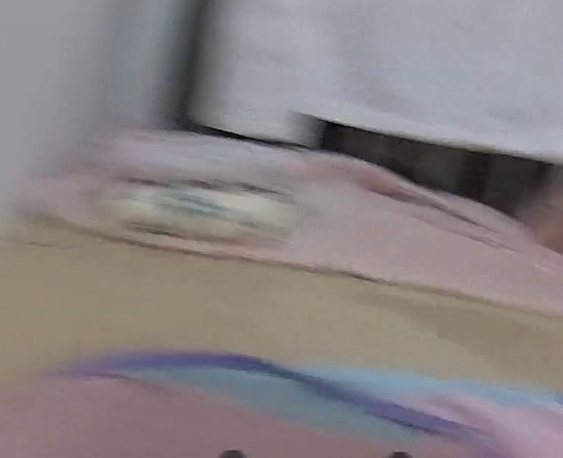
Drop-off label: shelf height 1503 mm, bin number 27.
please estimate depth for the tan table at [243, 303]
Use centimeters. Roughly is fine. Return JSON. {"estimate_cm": 45}
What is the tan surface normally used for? It looks like a tabletop, which is normally used for putting things on and working at.
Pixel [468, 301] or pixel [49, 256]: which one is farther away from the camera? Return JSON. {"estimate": "pixel [468, 301]"}
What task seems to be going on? It looks like soft fabric items, possibly clothes, are being handled or sorted, though the blur makes it hard to be sure.
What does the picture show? A blurry, tilted close-up of pink fabric items on a tan surface, one with purple and light blue areas, with something white behind them.
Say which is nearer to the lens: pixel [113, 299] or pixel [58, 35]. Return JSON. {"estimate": "pixel [113, 299]"}
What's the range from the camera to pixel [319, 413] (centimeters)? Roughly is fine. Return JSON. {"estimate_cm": 32}
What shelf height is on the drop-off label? The label gives a shelf height of 1503 mm.
